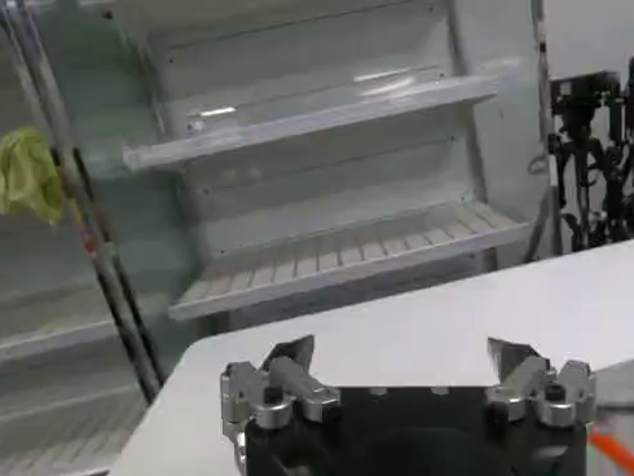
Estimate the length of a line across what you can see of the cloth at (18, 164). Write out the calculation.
Real span ≈ 18.0 cm
Opposite edges: (8, 136), (36, 213)
Span in the image = √((36 − 8)² + (213 − 136)²) = 82 px
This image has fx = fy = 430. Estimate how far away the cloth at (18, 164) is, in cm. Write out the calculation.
Depth = focal length × real span / span in the image = 430 × 18.0 / 82 = 94.4 cm
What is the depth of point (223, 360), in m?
0.589
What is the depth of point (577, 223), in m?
1.250
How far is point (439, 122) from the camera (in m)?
1.358
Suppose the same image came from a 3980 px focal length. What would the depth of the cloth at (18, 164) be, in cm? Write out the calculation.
Depth = focal length × real span / span in the image = 3980 × 18.0 / 82 = 873.7 cm
